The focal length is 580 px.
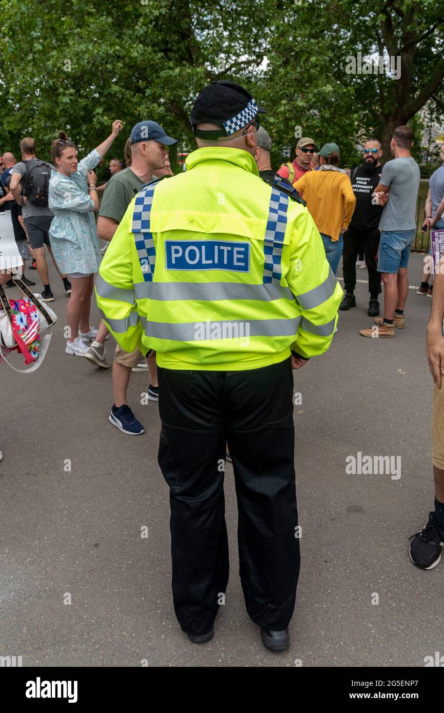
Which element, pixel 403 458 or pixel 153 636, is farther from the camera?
pixel 403 458

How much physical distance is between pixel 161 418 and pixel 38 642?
1.07 meters

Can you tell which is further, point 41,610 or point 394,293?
point 394,293

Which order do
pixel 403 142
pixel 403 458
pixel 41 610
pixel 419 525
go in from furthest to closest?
pixel 403 142 > pixel 403 458 > pixel 419 525 > pixel 41 610

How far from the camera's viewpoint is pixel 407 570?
2715 mm

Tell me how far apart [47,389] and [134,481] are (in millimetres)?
1818

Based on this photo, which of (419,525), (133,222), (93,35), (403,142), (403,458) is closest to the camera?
(133,222)

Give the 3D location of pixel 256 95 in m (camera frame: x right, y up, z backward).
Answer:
(0.67, 5.16, -11.53)

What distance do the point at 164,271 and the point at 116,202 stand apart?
7.41 ft

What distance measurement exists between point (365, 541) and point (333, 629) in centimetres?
63

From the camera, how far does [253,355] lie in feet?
6.59

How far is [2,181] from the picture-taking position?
8336mm

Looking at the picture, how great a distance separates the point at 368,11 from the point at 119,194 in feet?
37.0

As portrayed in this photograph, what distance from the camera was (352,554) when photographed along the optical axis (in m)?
2.82

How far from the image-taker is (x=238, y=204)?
1.89 metres

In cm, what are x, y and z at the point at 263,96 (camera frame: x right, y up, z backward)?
(82, 511, -1147)

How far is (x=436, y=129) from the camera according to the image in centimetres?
2644

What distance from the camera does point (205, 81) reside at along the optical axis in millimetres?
11812

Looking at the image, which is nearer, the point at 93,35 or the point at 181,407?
the point at 181,407

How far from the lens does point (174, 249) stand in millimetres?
1956

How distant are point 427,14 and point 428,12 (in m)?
0.44

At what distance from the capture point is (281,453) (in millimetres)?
2135

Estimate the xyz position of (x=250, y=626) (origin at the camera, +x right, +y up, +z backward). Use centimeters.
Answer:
(12, -112, -242)
